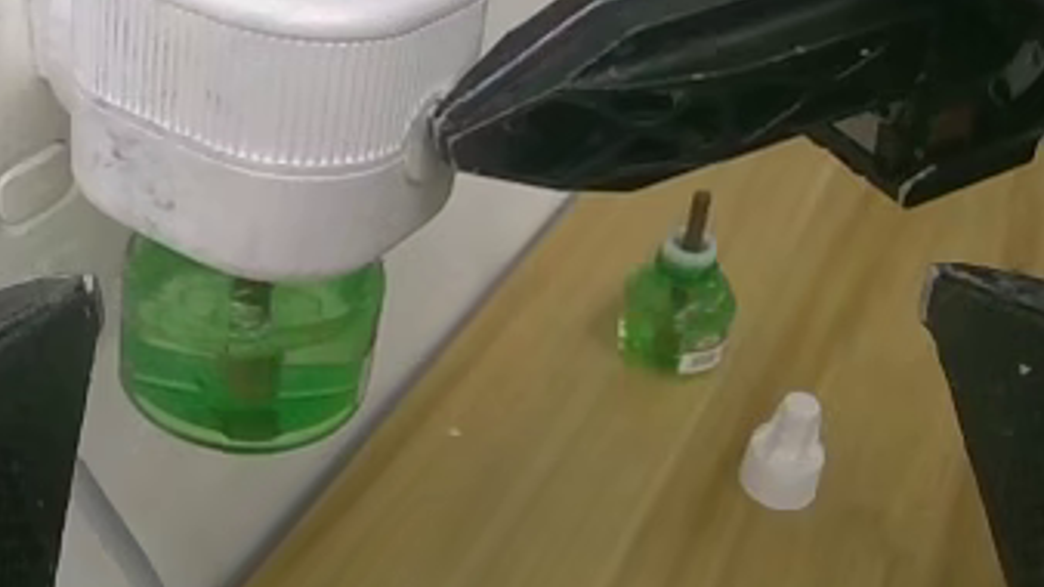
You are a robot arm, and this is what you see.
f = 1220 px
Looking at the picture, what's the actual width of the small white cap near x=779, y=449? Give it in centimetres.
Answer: 2.7 centimetres
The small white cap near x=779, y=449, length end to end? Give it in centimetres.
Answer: 4.4 centimetres
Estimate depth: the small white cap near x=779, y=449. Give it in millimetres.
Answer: 432 millimetres
